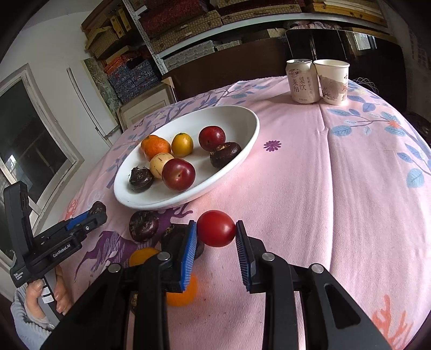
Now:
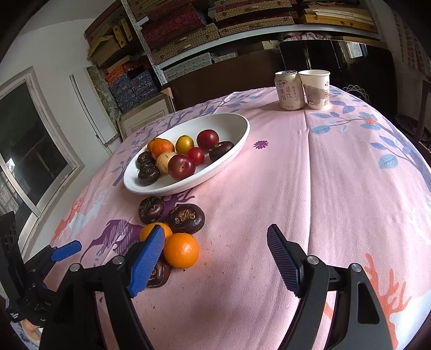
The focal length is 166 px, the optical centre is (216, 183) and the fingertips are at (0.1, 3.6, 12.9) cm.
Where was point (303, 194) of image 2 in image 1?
[325, 219]
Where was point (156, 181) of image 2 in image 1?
[149, 188]
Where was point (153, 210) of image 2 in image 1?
[145, 229]
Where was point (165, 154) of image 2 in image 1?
[159, 156]
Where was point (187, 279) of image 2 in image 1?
[184, 314]
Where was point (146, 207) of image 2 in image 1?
[138, 224]
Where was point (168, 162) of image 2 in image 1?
[163, 168]
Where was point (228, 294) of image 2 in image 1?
[230, 337]
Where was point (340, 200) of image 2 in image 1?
[367, 229]
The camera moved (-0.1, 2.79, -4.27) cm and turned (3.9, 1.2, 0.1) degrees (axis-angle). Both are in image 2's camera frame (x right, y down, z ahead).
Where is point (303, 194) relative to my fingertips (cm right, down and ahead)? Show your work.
Same point in image 1: (325, 219)
Lens distortion: too large to triangulate
Estimated depth ≈ 16.7 cm
Right of the camera ≈ 9.7 cm
Down from the camera ≈ 1.2 cm
Offset = (right, down, depth) − fingertips = (9.7, 1.2, 16.7) − (0.1, 3.6, 12.9) = (9.6, -2.4, 3.8) cm
Between the fingers? no
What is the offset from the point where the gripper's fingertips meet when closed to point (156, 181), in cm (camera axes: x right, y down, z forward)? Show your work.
Same point in image 1: (149, 188)
Lens distortion: small
With the camera's turn undone = (149, 188) rotated by (-3.9, -1.2, -0.1) degrees = (145, 200)
Shift in y = 200 − 181 = 19 px
Pixels from centre = 200 − 183 = 17 px
Depth = (focal length × move down − pixels from centre × move ahead) ÷ shift = (166 × 2.79 − 17 × (-4.27)) ÷ 19 = (463.14 − (-72.59)) ÷ 19 = 535.73 ÷ 19 = 28.2 cm
Right of the camera ≈ -10.8 cm
Down from the camera ≈ -0.3 cm
Offset = (right, down, depth) − fingertips = (-10.8, -0.3, 28.2) − (0.1, 3.6, 12.9) = (-10.9, -3.9, 15.3) cm
Between the fingers? no
